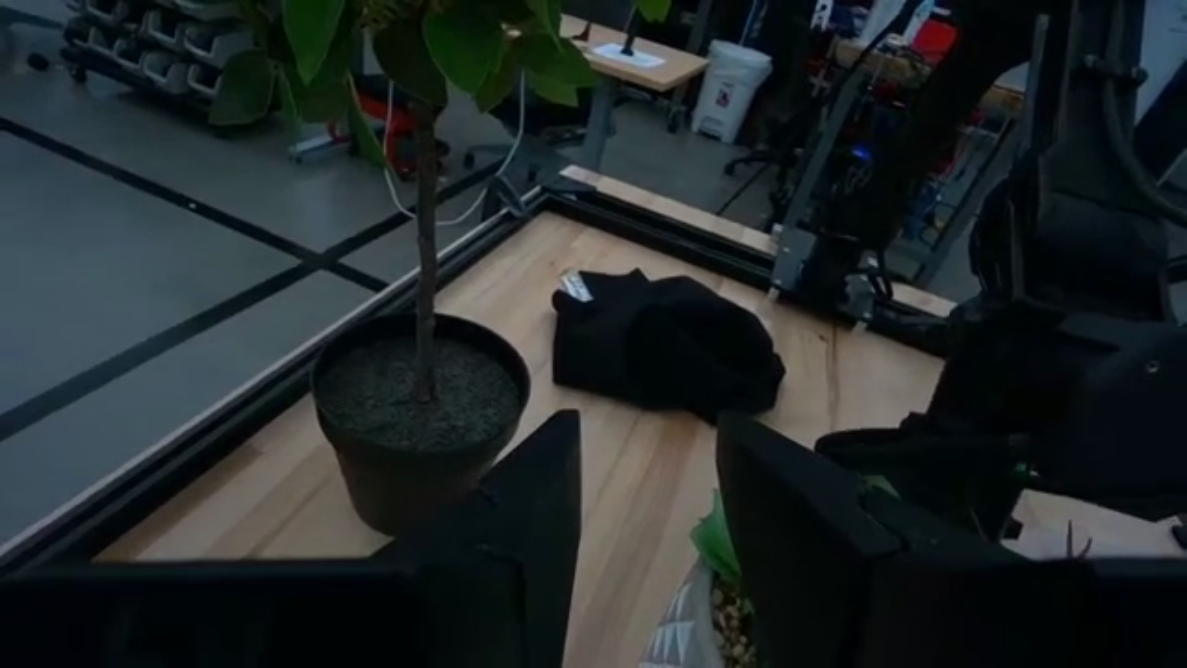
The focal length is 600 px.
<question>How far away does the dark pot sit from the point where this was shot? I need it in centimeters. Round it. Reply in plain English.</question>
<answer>31cm or so.</answer>
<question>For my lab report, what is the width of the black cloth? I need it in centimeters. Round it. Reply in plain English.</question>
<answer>Something like 12cm.</answer>
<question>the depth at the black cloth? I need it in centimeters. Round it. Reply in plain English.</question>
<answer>I'd say 50cm.</answer>
